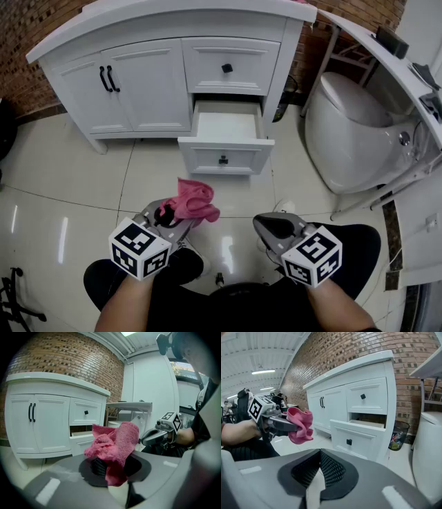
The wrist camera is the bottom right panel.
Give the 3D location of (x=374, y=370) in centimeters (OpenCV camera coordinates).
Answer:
(27.6, -29.8, 32.2)

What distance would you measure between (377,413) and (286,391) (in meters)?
4.809

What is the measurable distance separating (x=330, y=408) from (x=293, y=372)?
2.854m

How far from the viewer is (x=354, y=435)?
0.326 m

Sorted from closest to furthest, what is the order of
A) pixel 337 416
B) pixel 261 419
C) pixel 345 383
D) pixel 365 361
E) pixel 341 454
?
pixel 341 454
pixel 261 419
pixel 365 361
pixel 345 383
pixel 337 416

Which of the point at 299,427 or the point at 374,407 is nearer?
the point at 299,427

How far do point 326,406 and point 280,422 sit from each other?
0.572m

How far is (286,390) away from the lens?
3431 mm

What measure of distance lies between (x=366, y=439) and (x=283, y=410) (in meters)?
2.878

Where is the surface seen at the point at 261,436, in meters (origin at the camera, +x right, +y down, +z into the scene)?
(-0.243, 0.060, 0.155)

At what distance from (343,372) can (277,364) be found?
14.657 feet

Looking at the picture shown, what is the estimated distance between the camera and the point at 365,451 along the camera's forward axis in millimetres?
309

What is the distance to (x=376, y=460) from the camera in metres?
0.275

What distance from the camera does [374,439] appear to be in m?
0.259

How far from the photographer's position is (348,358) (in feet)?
2.482

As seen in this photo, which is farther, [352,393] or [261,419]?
[352,393]

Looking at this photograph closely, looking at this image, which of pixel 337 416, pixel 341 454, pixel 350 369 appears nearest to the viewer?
pixel 341 454

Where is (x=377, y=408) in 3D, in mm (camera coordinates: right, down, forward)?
(296, -73, 391)

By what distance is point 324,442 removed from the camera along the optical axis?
3.013 ft

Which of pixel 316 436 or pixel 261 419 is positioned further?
pixel 316 436

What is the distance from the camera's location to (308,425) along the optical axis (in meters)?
0.193

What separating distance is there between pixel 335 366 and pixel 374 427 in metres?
1.176

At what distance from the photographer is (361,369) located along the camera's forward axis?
0.369 m
